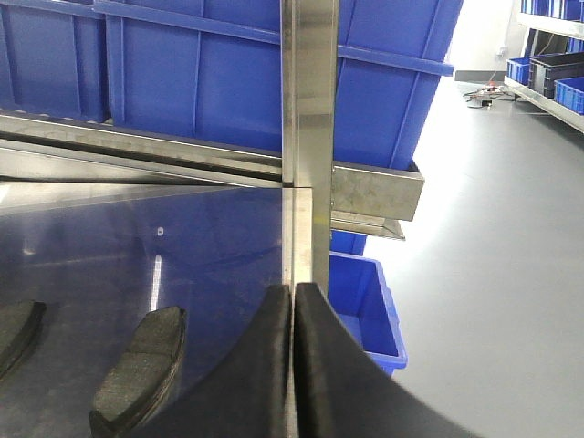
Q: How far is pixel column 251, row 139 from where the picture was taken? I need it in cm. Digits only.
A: 64.4
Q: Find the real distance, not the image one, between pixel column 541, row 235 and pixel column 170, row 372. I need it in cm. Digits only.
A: 219.0
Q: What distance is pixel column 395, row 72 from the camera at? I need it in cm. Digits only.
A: 60.1
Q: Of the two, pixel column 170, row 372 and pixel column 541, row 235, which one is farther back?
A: pixel column 541, row 235
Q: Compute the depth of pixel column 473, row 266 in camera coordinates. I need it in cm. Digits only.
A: 185.3
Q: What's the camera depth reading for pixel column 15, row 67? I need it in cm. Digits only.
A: 64.2
